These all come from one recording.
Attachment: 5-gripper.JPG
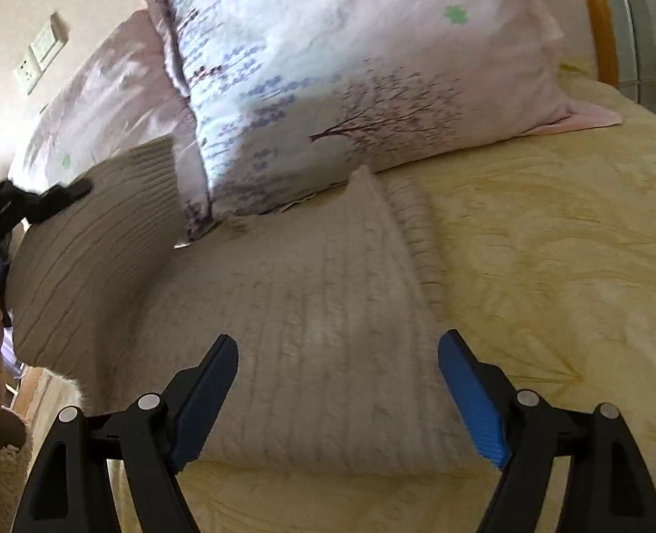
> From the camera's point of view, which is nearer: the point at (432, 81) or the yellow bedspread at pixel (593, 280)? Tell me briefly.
Going with the yellow bedspread at pixel (593, 280).
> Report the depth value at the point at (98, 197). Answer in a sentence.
I'd estimate 19.3 cm.
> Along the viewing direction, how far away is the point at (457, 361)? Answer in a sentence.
It's about 9.4 cm away.
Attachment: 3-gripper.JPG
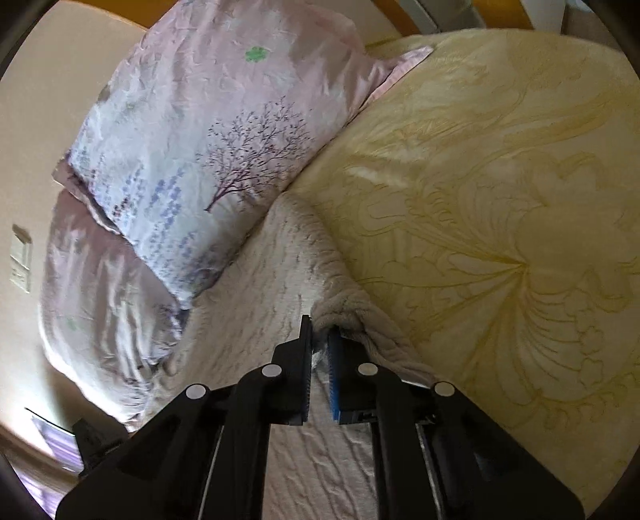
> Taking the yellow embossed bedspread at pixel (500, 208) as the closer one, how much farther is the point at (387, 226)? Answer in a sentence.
It's 5.1 cm deeper.
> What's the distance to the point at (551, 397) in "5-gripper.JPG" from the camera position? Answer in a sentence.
It's roughly 10.7 cm from the lens.
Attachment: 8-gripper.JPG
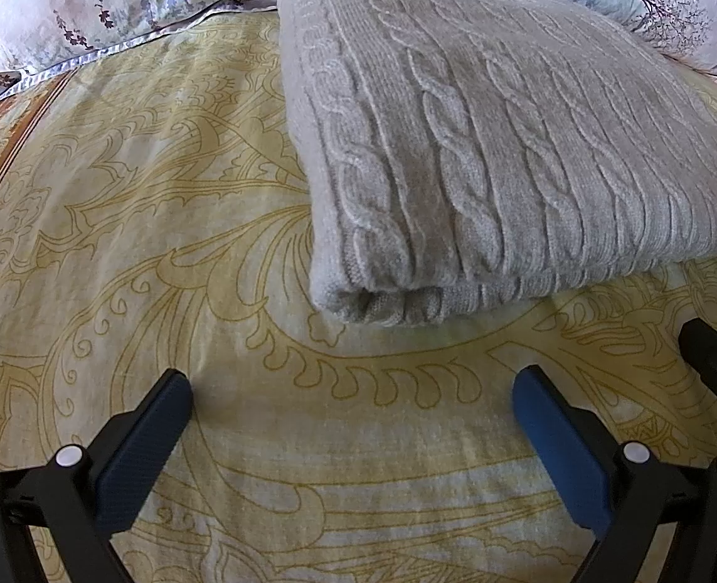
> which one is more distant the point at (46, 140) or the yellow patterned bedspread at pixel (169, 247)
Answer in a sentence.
The farther one is the point at (46, 140).
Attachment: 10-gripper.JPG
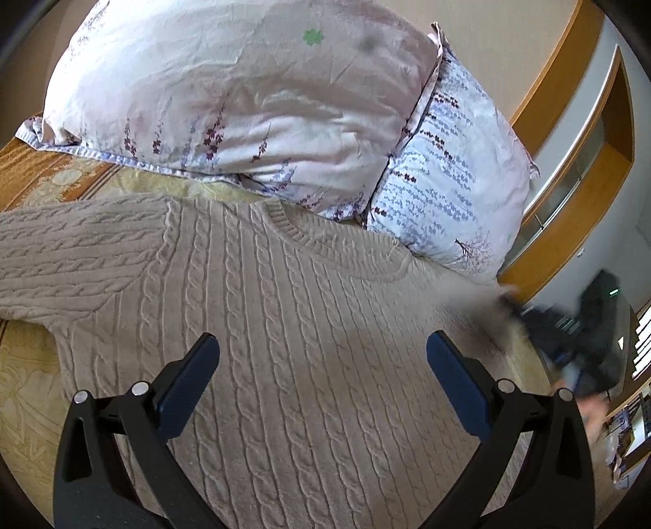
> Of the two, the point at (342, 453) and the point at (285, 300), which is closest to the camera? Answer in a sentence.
The closer one is the point at (342, 453).
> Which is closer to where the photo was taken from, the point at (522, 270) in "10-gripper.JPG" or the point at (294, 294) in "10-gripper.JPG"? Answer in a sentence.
The point at (294, 294) in "10-gripper.JPG" is closest.
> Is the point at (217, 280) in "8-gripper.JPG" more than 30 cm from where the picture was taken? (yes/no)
no
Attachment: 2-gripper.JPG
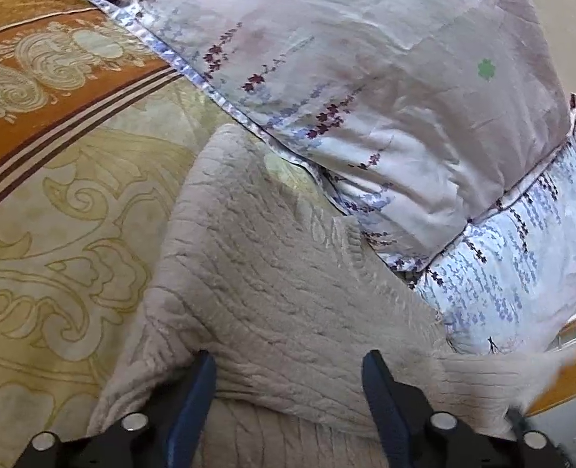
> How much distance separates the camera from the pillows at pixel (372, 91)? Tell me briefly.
Close to 24.4 cm.
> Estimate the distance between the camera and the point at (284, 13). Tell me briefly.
19.5 cm from the camera.
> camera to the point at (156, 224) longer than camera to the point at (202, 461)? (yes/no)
yes
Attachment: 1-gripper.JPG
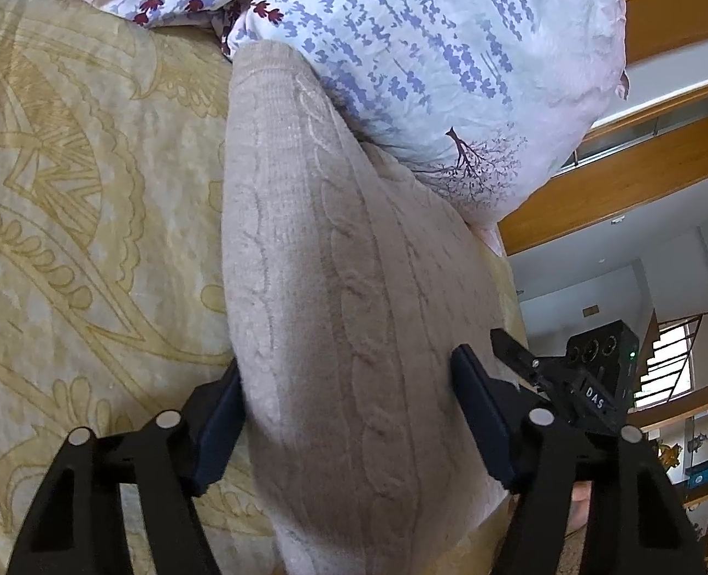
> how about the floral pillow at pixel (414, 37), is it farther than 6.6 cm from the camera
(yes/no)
yes
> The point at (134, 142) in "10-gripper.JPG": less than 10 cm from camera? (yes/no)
no
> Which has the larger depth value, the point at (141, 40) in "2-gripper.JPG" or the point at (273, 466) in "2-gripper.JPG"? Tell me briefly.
the point at (141, 40) in "2-gripper.JPG"
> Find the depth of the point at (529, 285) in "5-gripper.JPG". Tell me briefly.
Estimated at 15.2 cm.
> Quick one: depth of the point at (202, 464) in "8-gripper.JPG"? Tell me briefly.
Around 9.6 cm.
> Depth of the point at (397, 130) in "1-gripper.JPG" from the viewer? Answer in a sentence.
It's 20.5 cm away.
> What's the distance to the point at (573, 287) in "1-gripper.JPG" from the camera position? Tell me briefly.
Close to 406.8 cm.
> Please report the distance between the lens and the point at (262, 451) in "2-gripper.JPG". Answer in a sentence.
The camera is 11.3 cm from the point at (262, 451) in "2-gripper.JPG".
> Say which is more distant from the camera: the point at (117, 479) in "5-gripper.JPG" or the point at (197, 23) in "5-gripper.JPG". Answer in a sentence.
I think the point at (197, 23) in "5-gripper.JPG".
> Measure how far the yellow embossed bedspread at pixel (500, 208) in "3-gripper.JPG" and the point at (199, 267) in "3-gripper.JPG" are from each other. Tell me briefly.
Roughly 29.3 cm.
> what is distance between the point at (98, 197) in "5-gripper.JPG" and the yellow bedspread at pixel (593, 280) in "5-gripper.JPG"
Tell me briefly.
Looks like 34.6 cm.
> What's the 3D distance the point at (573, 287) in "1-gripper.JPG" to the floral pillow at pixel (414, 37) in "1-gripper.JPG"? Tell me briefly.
Close to 499.2 cm.
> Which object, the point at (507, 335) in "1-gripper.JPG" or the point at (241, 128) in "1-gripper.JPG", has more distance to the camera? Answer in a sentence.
It's the point at (507, 335) in "1-gripper.JPG".
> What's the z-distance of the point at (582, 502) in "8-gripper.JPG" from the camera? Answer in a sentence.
The depth is 6.4 cm.
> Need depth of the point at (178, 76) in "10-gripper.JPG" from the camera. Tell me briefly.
Close to 15.7 cm.
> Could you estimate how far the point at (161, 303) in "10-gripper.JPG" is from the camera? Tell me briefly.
Roughly 13.9 cm from the viewpoint.
